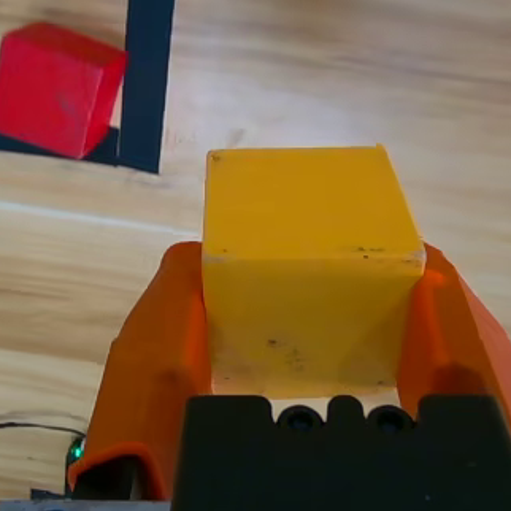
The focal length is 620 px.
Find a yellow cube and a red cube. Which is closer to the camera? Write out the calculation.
Yellow cube: at (315, 256), depth ~ 11.7 cm
Red cube: at (57, 81), depth ~ 24.2 cm
Comparison: 11.7 < 24.2
Closer: yellow cube
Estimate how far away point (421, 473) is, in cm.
7.2
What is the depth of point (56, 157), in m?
0.298
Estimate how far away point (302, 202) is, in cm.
13.0
